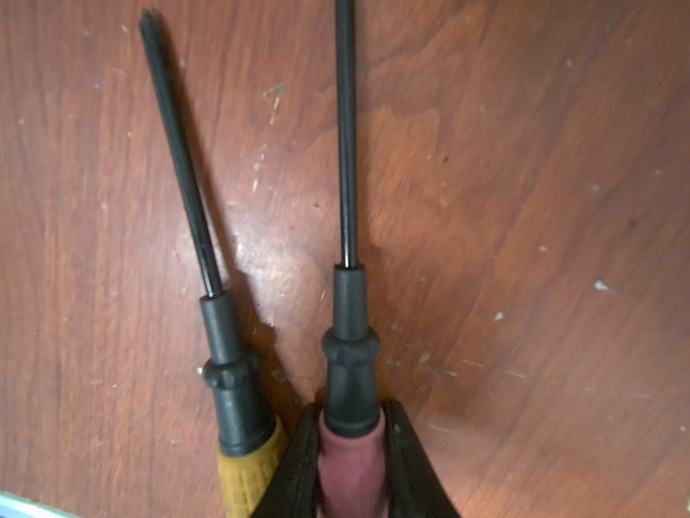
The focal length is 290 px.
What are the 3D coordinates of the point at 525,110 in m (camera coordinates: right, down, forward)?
(0.044, -0.034, 0.068)

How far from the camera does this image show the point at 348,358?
0.249 ft

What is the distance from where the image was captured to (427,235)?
3.07 inches

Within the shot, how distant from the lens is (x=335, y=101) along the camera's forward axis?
0.071 metres

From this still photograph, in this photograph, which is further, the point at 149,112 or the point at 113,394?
the point at 113,394

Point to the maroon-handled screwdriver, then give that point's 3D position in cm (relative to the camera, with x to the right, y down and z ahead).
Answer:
[349,358], at (0.1, 2.4, 7.6)

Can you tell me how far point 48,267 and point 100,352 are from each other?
0.028 meters

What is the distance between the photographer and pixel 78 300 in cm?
9.3

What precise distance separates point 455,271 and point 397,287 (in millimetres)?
17

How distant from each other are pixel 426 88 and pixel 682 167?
6.7 centimetres

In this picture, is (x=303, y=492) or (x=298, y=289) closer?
(x=303, y=492)

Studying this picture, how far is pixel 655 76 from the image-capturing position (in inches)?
2.50

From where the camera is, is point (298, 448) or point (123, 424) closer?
point (298, 448)

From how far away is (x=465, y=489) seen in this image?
10.0 cm

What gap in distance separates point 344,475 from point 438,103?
9.2 centimetres

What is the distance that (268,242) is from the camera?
0.269 ft

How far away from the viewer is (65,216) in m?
0.086

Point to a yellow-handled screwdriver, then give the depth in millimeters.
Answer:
(228, 358), 84 millimeters

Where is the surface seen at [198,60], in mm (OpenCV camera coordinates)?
(-35, -45, 72)
